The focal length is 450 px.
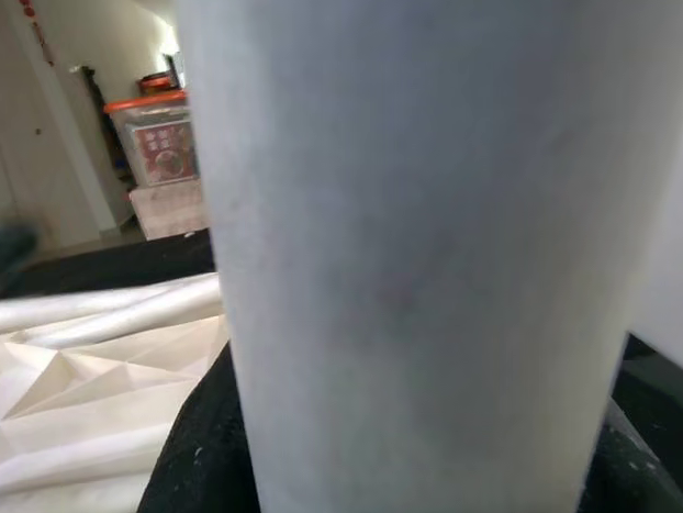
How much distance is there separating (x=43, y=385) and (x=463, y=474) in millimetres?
428

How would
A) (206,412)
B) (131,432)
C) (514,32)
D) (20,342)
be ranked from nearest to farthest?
(514,32)
(206,412)
(131,432)
(20,342)

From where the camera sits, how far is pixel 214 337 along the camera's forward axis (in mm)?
414

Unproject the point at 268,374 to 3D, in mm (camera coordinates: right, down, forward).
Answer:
(-9, 15, 56)

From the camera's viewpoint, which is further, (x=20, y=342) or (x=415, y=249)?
(x=20, y=342)

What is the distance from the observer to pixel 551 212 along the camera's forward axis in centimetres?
4.3

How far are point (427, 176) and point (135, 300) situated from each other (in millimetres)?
491

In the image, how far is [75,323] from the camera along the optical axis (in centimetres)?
45.1

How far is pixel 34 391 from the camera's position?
369mm

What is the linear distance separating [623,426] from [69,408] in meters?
0.39

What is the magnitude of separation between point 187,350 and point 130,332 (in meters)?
0.08

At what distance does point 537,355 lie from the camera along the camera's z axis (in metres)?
0.05

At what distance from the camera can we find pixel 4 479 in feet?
0.98

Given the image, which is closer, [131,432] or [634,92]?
[634,92]

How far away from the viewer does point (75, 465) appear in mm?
296

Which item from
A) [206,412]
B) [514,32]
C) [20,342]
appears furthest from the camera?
[20,342]

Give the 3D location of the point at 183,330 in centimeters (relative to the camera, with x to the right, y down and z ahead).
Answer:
(-15.2, 7.1, 42.2)

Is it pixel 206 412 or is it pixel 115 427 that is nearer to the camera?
pixel 206 412

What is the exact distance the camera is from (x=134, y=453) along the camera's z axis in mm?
297

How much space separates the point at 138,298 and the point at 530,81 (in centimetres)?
49.9

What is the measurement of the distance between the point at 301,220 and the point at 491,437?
0.115 ft

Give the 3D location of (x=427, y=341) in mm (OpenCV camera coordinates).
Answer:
(9, 9, 48)

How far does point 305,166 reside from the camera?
0.142ft
